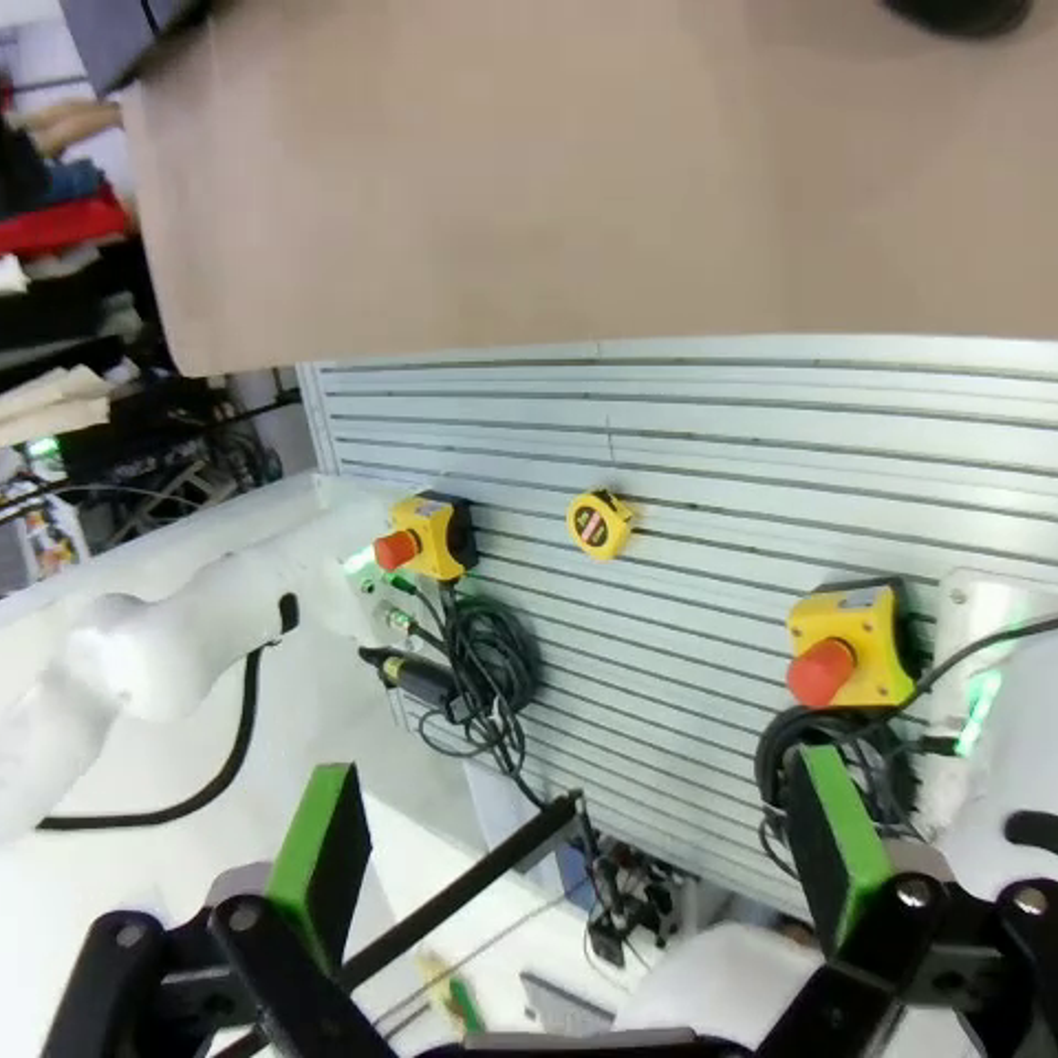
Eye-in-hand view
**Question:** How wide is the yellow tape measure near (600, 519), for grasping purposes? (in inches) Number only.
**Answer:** 2.4

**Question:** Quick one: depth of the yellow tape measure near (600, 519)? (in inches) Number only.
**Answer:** 28.0

